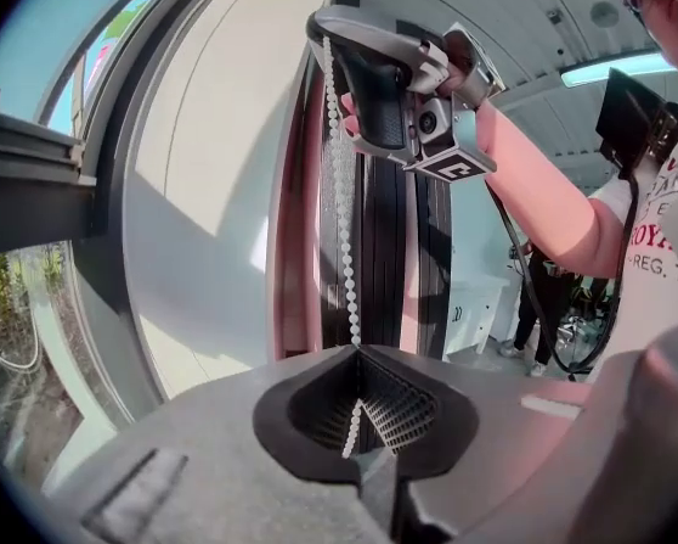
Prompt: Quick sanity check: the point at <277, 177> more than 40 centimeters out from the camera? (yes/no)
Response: no

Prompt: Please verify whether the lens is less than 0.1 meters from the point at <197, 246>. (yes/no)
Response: no

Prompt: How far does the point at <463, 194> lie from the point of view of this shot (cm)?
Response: about 145.6 centimeters

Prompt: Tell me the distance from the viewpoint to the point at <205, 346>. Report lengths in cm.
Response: about 26.2 centimeters

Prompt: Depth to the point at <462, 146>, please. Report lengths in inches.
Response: about 4.1 inches

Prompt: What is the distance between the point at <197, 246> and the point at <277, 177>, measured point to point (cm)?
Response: about 15.0 centimeters

